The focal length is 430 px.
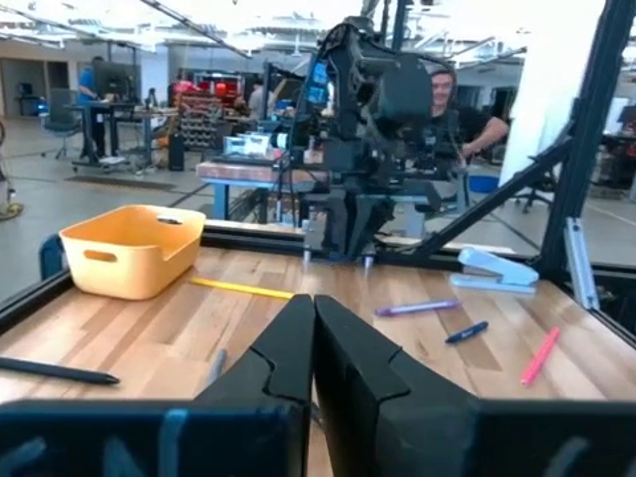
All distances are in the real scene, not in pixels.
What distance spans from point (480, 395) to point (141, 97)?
16.766ft

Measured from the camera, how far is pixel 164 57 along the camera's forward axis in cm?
463.5

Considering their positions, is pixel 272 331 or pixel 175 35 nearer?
pixel 272 331

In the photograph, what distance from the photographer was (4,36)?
4.330m

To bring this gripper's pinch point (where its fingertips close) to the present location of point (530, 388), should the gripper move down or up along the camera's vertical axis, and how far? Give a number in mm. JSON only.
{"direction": "down", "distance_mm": 132}

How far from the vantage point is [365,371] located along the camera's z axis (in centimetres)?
6.7

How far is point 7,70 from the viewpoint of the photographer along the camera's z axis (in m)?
4.394

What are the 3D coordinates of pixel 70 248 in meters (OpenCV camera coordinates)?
(-0.316, 0.013, 0.520)

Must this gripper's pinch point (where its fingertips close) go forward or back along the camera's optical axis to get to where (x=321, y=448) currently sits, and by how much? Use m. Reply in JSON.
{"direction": "forward", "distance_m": 0.229}

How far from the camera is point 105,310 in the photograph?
1.667ft

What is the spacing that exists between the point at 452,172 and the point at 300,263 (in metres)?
0.297

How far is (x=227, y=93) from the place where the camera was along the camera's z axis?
4.673 m

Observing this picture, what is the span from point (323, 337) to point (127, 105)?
511.1 cm

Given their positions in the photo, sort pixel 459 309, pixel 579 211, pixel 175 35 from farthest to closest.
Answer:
pixel 175 35
pixel 579 211
pixel 459 309

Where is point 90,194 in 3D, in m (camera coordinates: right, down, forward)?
(-2.396, -0.468, 4.318)

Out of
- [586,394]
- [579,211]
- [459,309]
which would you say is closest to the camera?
[586,394]

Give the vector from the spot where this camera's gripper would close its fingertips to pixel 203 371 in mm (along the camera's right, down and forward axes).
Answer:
(-114, 112, 305)

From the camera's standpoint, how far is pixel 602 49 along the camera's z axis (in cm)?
66.1

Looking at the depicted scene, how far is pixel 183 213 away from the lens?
27.69 inches

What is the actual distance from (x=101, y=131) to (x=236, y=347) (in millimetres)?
5011

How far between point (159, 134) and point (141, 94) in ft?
1.593

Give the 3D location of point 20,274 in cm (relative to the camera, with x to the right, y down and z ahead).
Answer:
(-180.0, 22.1, 242.9)

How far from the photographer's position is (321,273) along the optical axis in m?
0.697

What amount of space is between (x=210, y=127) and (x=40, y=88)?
1.985m

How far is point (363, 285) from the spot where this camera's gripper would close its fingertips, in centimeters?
56.3

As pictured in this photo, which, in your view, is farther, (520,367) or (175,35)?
(175,35)

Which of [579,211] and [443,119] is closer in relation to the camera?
[443,119]
